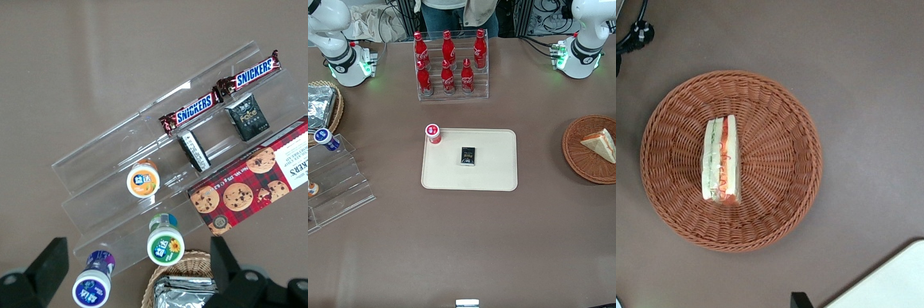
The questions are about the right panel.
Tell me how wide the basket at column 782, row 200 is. about 292 mm
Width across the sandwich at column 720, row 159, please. about 56 mm
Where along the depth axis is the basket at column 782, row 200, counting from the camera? about 543 mm
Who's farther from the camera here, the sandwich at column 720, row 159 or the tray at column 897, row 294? the tray
